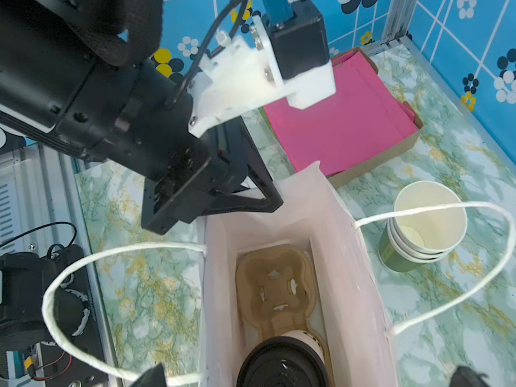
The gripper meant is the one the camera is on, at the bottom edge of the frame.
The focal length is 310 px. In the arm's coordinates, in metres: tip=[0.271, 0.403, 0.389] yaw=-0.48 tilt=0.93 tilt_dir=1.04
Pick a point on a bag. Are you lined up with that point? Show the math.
Bag: pixel (362, 273)
Spot straight below the gripper: (282, 381)
Error right in the image ≈ 0.054 m
Error up in the image ≈ 0.067 m
Image right, in the arm's axes = (cos(yaw), sin(yaw)) = (cos(-0.48), sin(-0.48)) = (0.887, -0.462)
Image up, in the arm's axes = (-sin(yaw), cos(yaw)) = (0.462, 0.887)
Move = error right × image right + error up × image up = 0.054 × (0.887, -0.462) + 0.067 × (0.462, 0.887) = (0.079, 0.034) m
Target = tip + move = (0.271, 0.403) + (0.079, 0.034) = (0.350, 0.437) m
Length of the move = √(0.079² + 0.034²) = 0.086 m
Lined up (within 0.02 m)? 0.086 ≥ 0.02, so no
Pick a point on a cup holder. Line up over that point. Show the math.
Cup holder: pixel (276, 282)
Spot straight below the gripper: (282, 381)
Error right in the image ≈ -0.010 m
Error up in the image ≈ 0.122 m
Image right, in the arm's axes = (cos(yaw), sin(yaw)) = (cos(-0.48), sin(-0.48)) = (0.887, -0.462)
Image up, in the arm's axes = (-sin(yaw), cos(yaw)) = (0.462, 0.887)
Move = error right × image right + error up × image up = -0.010 × (0.887, -0.462) + 0.122 × (0.462, 0.887) = (0.047, 0.113) m
Target = tip + move = (0.271, 0.403) + (0.047, 0.113) = (0.318, 0.516) m
Length of the move = √(0.047² + 0.113²) = 0.122 m
Lined up already (within 0.02 m)? 0.122 ≥ 0.02, so no
